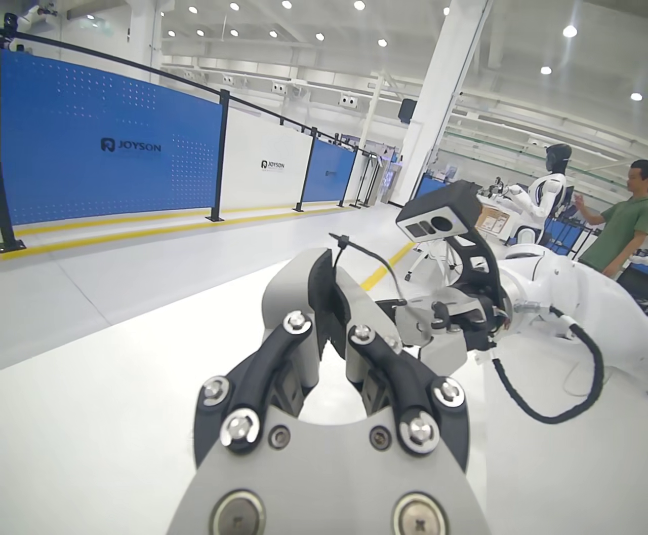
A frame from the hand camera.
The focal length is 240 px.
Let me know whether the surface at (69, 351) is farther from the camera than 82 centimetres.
No.
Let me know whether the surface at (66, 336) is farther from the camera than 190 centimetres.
No.
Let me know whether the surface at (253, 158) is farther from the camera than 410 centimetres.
No.
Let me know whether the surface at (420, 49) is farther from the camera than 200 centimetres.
Yes.
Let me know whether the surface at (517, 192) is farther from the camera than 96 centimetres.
Yes.
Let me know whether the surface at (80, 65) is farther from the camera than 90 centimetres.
Yes.
